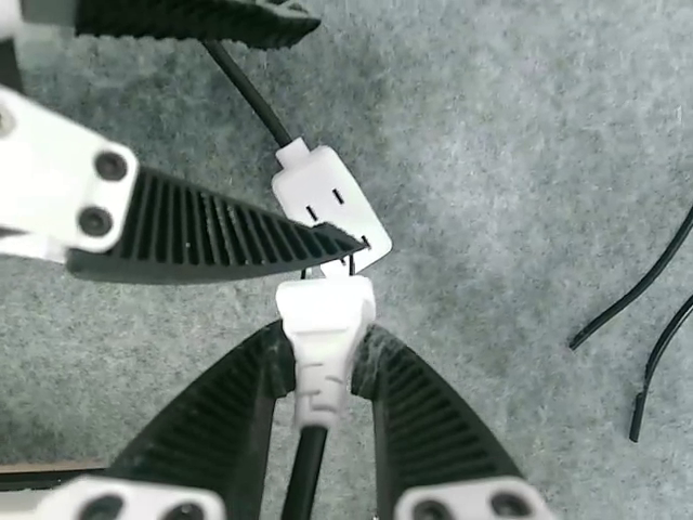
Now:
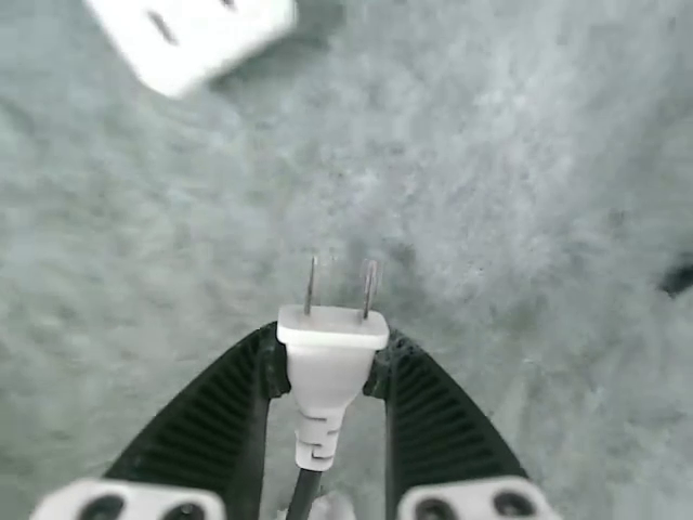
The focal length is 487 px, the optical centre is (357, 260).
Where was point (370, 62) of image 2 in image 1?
[414, 253]
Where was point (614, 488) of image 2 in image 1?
[569, 473]
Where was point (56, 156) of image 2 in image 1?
[256, 312]
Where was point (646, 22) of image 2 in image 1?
[535, 225]
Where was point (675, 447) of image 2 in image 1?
[598, 440]
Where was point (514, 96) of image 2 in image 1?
[482, 262]
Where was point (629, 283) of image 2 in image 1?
[552, 345]
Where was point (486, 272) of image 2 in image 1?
[478, 347]
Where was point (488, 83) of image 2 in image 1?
[469, 257]
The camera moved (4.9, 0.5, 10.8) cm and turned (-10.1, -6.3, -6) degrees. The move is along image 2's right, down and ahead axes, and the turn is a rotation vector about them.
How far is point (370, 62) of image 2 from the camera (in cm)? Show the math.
In image 1: (414, 253)
Lens distortion: small
With the camera's turn undone = (414, 253) rotated by (10.1, 6.3, 6) degrees = (476, 174)
Parallax in y = 174 - 62 = 112 px
Pixels from centre = 174 - 260 = -86 px
Depth = (focal length · move down - pixels from centre · move ahead) / parallax = (487 · 0.5 - (-86) · 10.8) / 112 = (243.5 - (-928.8)) / 112 = 1172.3 / 112 = 10.5 cm
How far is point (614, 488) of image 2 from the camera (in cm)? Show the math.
In image 1: (569, 473)
Lens distortion: small
With the camera's turn undone = (569, 473) rotated by (10.1, 6.3, 6) degrees = (601, 408)
Parallax in y = 408 - 488 = -80 px
Pixels from centre = 408 - 260 = 148 px
Depth = (focal length · move down - pixels from centre · move ahead) / parallax = (487 · 0.5 - 148 · 10.8) / (-80) = (243.5 - 1598.4) / (-80) = -1354.9 / (-80) = 16.9 cm
